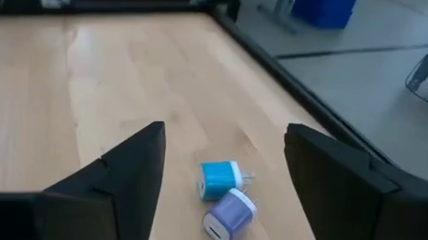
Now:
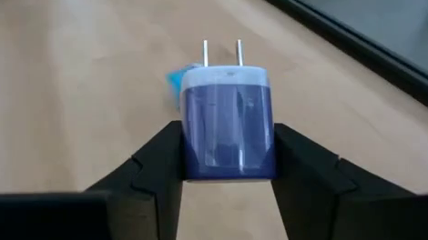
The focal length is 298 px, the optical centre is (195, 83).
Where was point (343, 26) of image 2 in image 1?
[350, 126]
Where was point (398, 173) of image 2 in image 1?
out of view
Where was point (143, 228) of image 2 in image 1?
on the gripper
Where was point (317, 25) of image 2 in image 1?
[325, 118]
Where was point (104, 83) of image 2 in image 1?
hidden
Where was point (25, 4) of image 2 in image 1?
[46, 44]
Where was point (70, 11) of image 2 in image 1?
[91, 61]
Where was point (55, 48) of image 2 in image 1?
[75, 101]
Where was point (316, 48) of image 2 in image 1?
hidden
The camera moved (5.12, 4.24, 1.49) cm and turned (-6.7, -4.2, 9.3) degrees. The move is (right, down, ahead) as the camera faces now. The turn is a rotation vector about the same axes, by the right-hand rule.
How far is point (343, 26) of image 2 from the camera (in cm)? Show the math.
Same point in image 1: (350, 126)
Lens distortion: small
With the camera's turn undone = (350, 126) rotated by (6.7, 4.2, -9.3) degrees = (380, 64)
Disparity in y = 64 − 26 = 38 px
Pixels from centre = 64 − 83 = -19 px
Depth = (focal length × move down − pixels from centre × move ahead) ÷ disparity = (298 × 4.24 − (-19) × 1.49) ÷ 38 = (1263.52 − (-28.31)) ÷ 38 = 1291.83 ÷ 38 = 34.0 cm
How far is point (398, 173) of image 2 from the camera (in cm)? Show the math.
Same point in image 1: out of view, so can't triangulate
Depth by eye ≈ 21.7 cm
